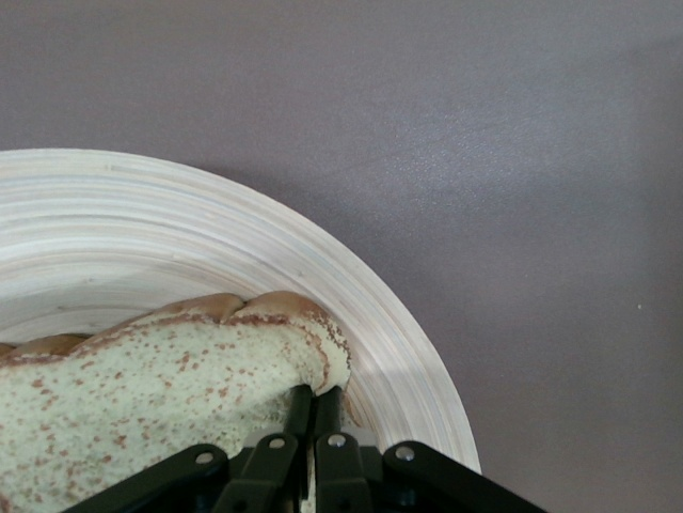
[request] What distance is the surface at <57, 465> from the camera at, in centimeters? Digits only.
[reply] 13.7
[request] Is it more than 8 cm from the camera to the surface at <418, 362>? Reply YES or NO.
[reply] YES
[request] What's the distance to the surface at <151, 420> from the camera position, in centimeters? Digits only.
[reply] 14.0
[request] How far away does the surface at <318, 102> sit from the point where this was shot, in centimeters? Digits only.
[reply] 18.7
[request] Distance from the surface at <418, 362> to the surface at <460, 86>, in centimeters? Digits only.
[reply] 12.9
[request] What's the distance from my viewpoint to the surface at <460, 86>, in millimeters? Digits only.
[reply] 193
